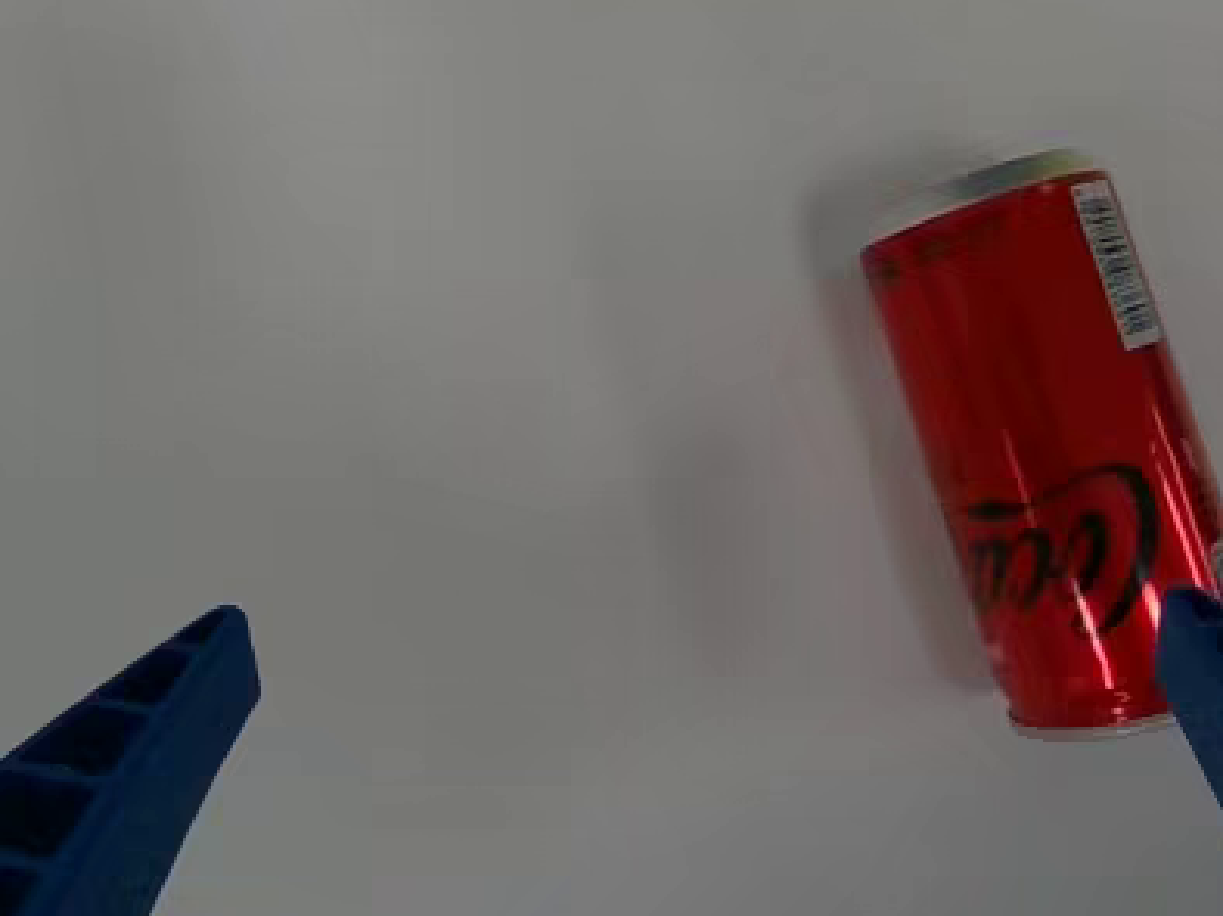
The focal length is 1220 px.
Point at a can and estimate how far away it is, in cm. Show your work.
Location: (1047, 408)
Endpoints: (975, 175), (1152, 722)
Size in pixels = sqrt((1152 - 975)**2 + (722 - 175)**2) = 575 px
Actual size ~ 10.4 cm
Depth = focal length * actual size / size in pixels = 1220 * 10.4 / 575 = 22.1 cm
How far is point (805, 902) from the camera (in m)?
0.249
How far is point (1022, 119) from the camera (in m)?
0.284
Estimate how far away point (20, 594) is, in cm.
23.9
